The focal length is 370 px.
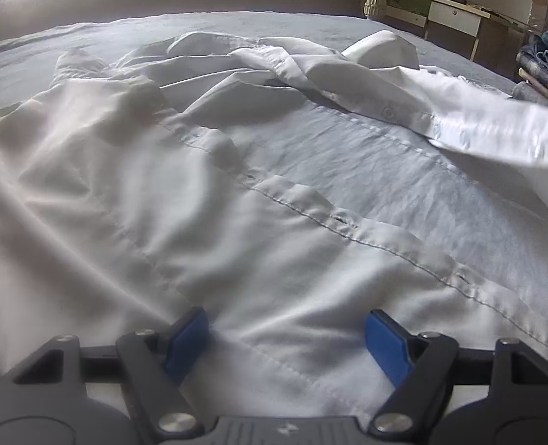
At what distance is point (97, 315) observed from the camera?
0.144m

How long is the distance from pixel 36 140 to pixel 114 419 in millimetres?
268

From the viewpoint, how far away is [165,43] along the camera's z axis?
0.452m

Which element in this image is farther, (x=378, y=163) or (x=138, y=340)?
(x=378, y=163)

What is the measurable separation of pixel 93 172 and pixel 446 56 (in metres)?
0.879

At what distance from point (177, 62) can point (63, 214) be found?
216 mm

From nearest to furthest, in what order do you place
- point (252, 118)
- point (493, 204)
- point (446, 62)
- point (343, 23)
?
point (493, 204), point (252, 118), point (446, 62), point (343, 23)

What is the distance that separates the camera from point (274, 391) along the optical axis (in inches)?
5.00

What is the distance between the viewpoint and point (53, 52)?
542 millimetres

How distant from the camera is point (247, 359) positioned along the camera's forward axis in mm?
137

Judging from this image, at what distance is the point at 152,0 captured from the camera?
1.320 meters

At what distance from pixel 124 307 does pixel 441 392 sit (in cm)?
13.1

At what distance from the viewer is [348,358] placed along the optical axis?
0.459 feet

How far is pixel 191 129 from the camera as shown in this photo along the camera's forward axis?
26.2cm

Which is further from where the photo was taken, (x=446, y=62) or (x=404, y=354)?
(x=446, y=62)

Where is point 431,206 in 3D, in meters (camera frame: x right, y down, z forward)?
(0.105, -0.011, 0.229)

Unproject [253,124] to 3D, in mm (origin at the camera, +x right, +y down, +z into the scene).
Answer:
(-17, -81, 292)

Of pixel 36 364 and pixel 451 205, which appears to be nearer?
pixel 36 364

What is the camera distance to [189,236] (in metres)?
0.187

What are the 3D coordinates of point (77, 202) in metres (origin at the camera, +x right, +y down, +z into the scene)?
(-0.118, -0.012, 0.197)

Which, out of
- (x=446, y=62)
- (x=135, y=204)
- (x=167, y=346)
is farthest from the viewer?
(x=446, y=62)

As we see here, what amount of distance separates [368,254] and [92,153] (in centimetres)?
18.8
